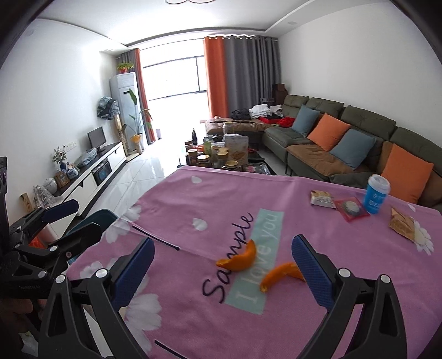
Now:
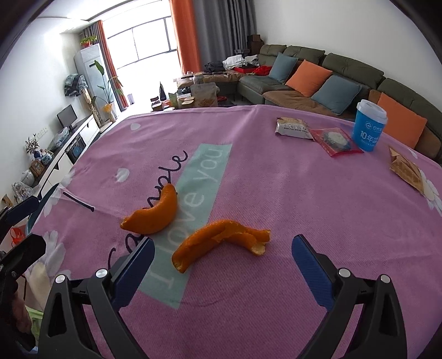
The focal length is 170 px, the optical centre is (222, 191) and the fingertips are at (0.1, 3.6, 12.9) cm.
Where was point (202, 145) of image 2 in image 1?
[261, 210]
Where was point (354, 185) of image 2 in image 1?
[360, 241]
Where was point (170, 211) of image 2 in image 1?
[252, 258]
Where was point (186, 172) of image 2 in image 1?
[255, 230]
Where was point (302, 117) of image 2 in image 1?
[328, 189]
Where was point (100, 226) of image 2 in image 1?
[189, 262]
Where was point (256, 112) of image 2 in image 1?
[297, 185]
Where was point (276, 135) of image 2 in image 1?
[311, 206]
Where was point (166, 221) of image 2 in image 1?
[249, 263]
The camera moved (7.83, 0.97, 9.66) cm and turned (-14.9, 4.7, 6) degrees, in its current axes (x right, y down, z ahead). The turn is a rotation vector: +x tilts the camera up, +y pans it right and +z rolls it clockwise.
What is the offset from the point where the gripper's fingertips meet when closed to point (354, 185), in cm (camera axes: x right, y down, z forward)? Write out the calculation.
In image 1: (360, 241)
Lens distortion: too large to triangulate
Depth by eye ~ 16.0 cm
Right of the camera ~ 15.9 cm
Down from the camera ~ -0.7 cm
Offset = (right, down, depth) - fingertips = (15.9, -0.7, 16.0) - (0.1, 3.6, 12.9) = (15.8, -4.3, 3.1) cm
Is that point where the fingertips would close? no
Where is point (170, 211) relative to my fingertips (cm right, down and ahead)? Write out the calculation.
In image 1: (252, 258)
Lens distortion: too large to triangulate
Depth by eye ~ 14.8 cm
Right of the camera ~ -4.7 cm
Down from the camera ~ 1.8 cm
Offset = (right, down, depth) - fingertips = (-4.7, 1.8, 14.8) - (0.1, 3.6, 12.9) = (-4.8, -1.8, 1.9) cm
Is that point where the fingertips would close? no
